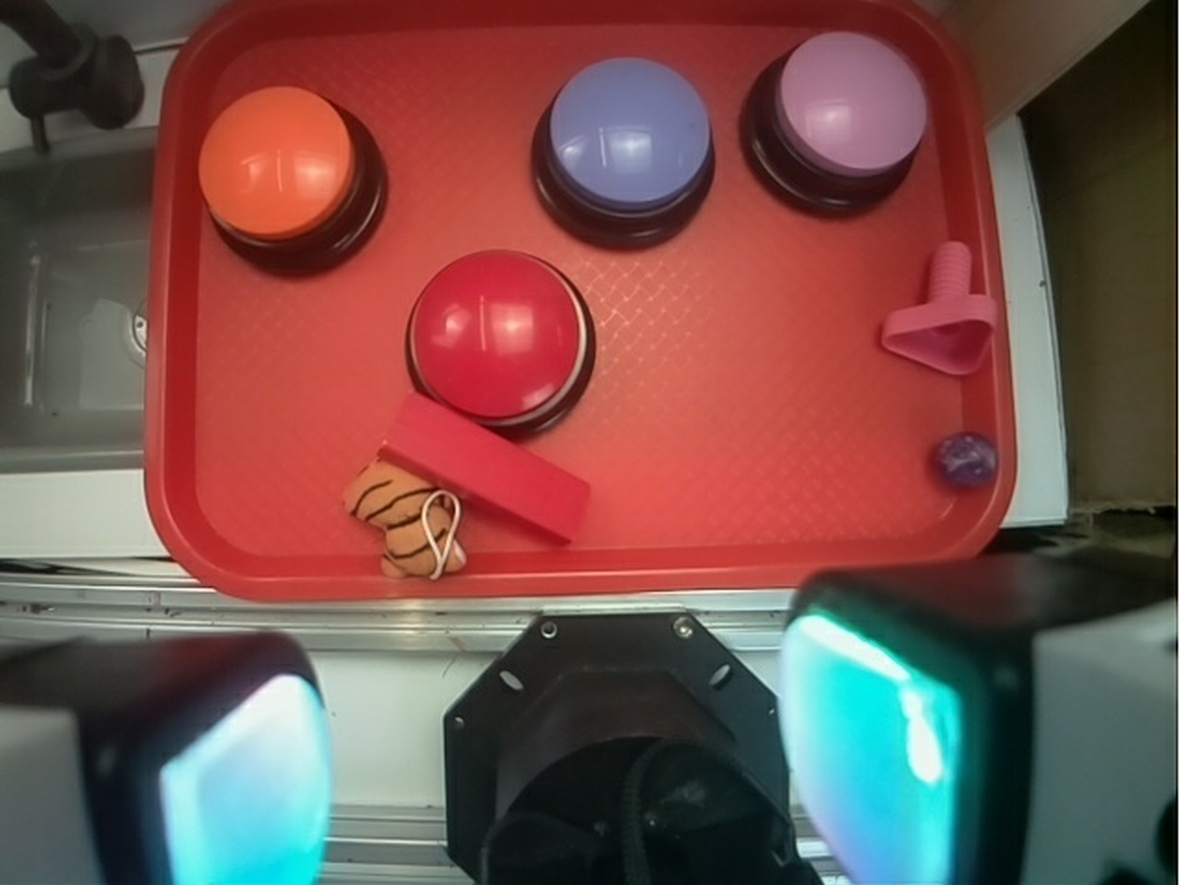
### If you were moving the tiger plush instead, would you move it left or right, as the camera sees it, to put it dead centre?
right

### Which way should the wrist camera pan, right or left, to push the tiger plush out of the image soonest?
right

